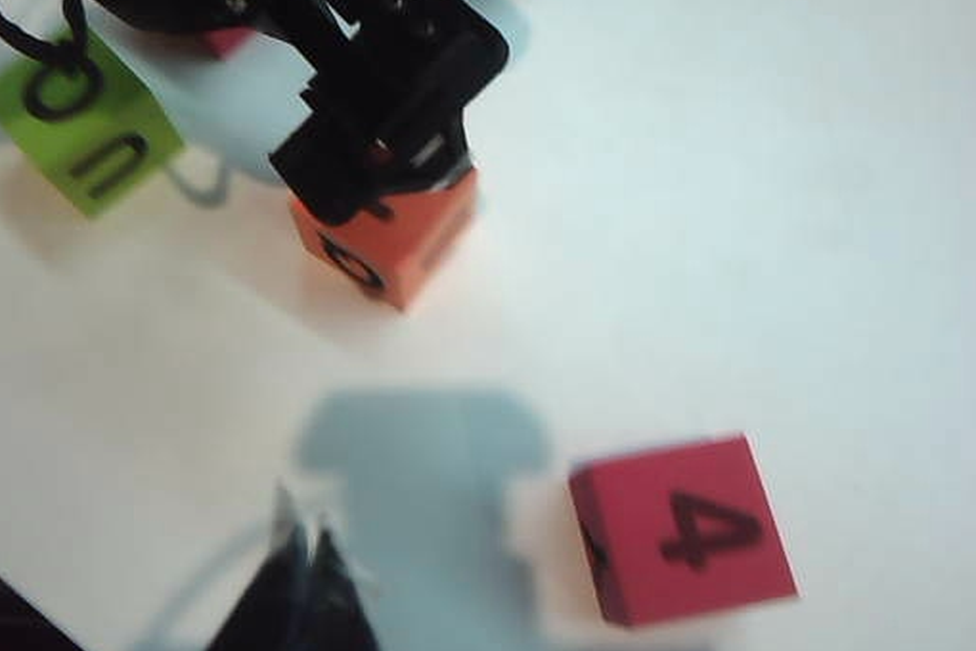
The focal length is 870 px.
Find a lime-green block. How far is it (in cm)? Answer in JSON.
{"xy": [100, 148], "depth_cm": 34.1}
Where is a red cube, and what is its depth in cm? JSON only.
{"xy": [682, 540], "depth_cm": 26.6}
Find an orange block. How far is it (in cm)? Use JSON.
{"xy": [389, 253], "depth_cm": 30.6}
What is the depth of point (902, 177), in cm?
36.2
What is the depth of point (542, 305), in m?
0.348
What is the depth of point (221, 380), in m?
0.343
